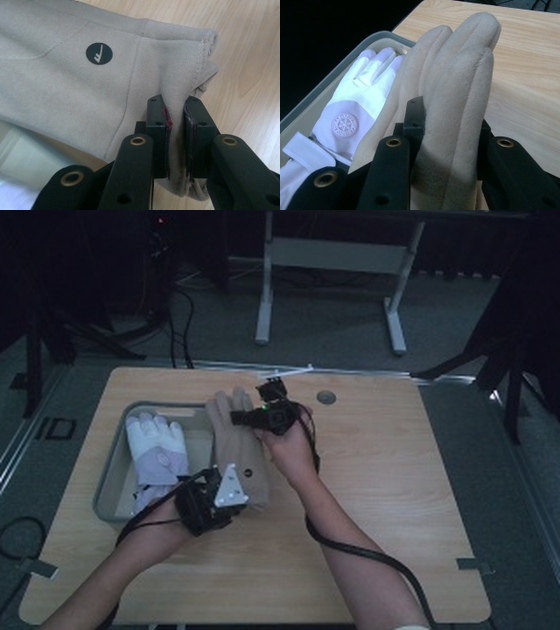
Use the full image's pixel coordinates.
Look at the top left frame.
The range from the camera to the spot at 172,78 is 11 cm.
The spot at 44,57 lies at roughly 18 cm from the camera.
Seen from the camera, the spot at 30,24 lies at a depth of 19 cm.
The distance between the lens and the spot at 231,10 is 24 cm.
